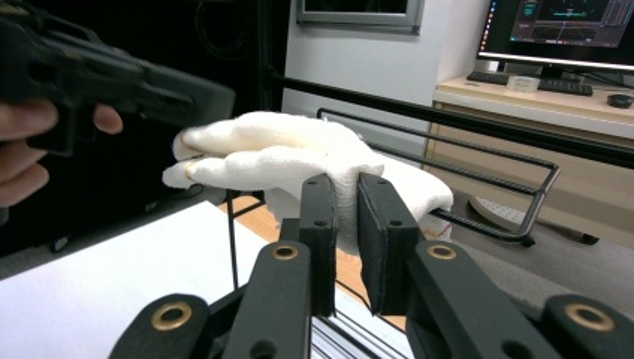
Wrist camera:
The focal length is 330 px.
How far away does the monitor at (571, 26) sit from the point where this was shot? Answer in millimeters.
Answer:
1260
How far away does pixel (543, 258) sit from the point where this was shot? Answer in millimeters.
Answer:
1482
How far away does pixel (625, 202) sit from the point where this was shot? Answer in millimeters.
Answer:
1027
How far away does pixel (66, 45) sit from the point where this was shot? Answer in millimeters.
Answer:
147
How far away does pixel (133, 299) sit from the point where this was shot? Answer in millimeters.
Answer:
424
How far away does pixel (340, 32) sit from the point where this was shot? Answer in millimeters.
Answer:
1464
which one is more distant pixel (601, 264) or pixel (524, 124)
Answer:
pixel (601, 264)
